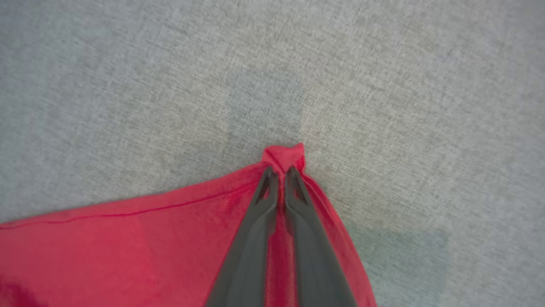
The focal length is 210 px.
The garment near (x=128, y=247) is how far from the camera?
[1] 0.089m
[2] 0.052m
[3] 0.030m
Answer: 1
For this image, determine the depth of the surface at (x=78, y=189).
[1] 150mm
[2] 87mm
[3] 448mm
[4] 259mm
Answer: 2
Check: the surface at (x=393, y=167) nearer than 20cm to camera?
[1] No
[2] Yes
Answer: 2
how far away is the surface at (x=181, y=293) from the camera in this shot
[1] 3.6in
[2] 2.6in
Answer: 1
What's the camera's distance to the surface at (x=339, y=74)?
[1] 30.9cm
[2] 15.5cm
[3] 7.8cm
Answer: 3
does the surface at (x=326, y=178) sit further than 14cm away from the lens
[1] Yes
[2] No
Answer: 2
